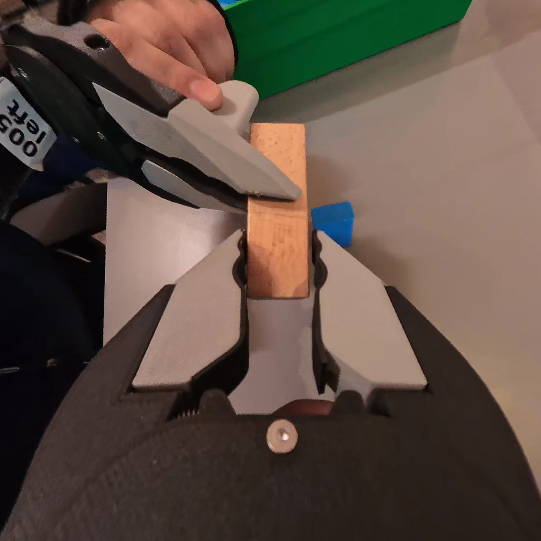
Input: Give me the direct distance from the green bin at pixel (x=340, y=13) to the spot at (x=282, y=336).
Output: 11.9 inches
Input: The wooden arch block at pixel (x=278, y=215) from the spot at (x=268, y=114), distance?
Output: 9.1 inches
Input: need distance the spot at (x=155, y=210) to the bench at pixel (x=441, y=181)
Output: 11.7 inches
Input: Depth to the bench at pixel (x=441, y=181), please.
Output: 9.1 inches
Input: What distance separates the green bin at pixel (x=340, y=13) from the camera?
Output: 8.9 inches
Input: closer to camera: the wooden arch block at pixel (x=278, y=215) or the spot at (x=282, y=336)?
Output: The wooden arch block at pixel (x=278, y=215)
